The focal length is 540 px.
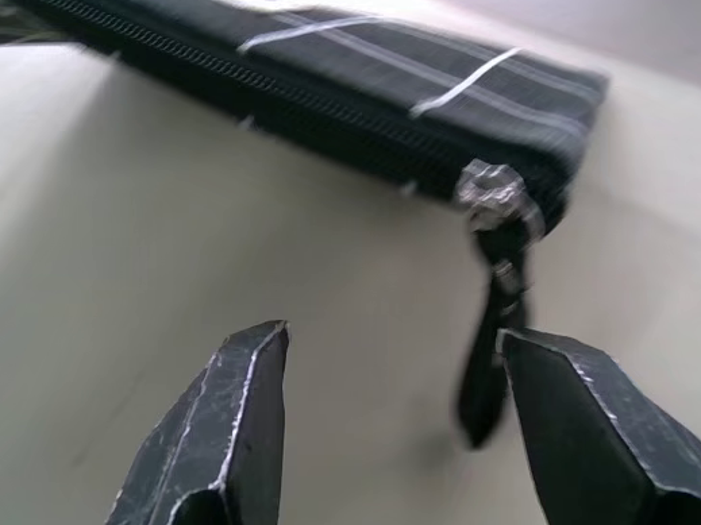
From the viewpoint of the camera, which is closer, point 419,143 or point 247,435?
point 247,435

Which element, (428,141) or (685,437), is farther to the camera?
(428,141)

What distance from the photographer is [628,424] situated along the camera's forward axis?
0.06 meters

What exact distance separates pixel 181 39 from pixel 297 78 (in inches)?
1.19

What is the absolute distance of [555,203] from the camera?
3.81 inches

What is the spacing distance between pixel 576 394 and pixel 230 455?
46 millimetres

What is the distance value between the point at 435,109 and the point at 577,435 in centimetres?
6.4

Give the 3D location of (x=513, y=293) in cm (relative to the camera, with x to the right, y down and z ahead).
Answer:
(3.2, 0.6, 10.3)

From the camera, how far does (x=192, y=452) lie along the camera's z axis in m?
0.06

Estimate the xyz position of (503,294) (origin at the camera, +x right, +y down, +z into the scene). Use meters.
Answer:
(0.030, 0.006, 0.104)

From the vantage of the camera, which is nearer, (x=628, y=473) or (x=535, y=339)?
(x=628, y=473)

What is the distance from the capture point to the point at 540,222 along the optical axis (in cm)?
9.6

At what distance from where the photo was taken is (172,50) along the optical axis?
0.400 feet

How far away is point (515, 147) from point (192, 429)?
0.07 metres

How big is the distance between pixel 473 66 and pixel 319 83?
2.00 inches

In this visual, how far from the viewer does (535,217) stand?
0.10 meters

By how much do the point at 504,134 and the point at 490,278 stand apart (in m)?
0.03

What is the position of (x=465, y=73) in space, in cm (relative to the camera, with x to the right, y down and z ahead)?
(2.8, -4.7, 13.3)

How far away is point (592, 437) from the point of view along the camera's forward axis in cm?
6.7

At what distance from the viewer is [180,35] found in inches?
4.73

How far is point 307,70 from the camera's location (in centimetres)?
11.2
